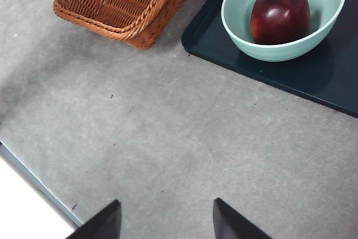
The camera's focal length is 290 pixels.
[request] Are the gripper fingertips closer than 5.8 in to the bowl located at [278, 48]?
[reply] Nope
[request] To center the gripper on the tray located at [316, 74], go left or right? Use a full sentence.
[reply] With respect to the fingers, the tray located at [316, 74] is located on the right.
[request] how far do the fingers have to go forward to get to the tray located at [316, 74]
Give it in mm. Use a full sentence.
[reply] The forward offset of the tray located at [316, 74] from the gripper's fingertips along the tool axis is 214 mm.
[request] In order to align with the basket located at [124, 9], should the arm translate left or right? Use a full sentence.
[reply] Relative to the end effector, the basket located at [124, 9] falls on the left.
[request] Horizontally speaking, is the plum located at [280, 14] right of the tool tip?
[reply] Yep
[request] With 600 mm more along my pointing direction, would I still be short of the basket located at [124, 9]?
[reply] Nope
